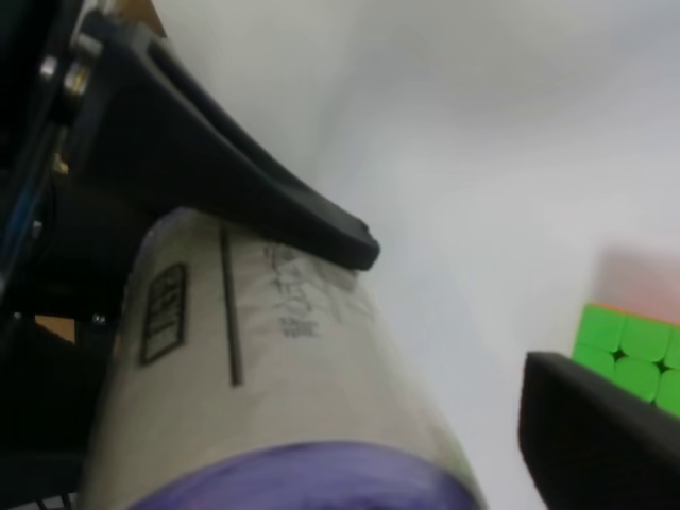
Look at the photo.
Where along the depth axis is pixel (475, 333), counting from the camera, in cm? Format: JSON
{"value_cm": 36.9}
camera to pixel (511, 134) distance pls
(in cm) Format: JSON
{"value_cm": 36.6}
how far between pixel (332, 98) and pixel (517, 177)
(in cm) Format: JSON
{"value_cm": 14.6}
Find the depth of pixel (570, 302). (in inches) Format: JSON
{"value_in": 13.4}
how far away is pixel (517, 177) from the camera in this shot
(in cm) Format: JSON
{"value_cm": 36.3}
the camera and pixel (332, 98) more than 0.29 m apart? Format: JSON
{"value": true}
